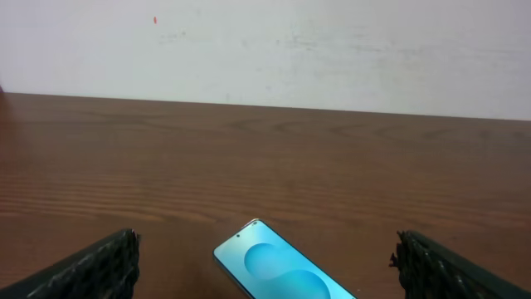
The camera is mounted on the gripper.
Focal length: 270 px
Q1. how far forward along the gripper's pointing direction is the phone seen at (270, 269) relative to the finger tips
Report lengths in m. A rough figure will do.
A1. Approximately 0.11 meters

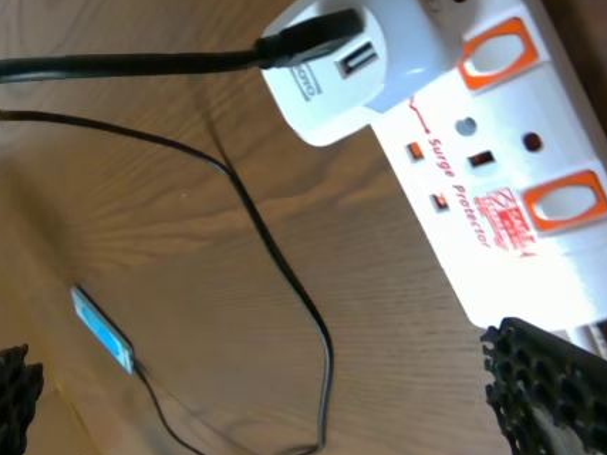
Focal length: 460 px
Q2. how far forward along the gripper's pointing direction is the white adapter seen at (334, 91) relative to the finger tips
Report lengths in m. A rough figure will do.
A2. Approximately 0.08 meters

